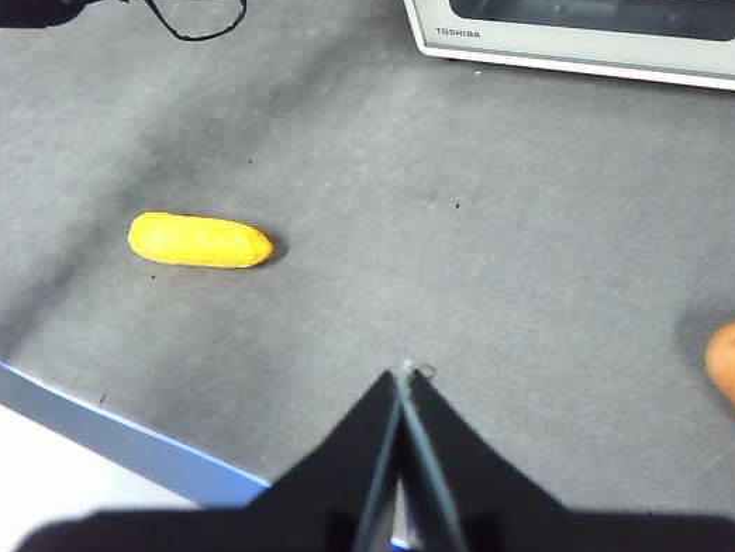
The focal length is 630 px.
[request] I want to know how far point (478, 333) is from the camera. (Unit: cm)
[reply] 47.1 cm
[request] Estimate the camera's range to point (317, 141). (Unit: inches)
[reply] 23.8 in
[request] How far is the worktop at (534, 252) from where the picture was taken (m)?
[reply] 0.488 m
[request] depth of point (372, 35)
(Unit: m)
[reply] 0.652 m
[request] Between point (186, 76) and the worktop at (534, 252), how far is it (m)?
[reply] 0.439 m
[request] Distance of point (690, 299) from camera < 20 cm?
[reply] nope
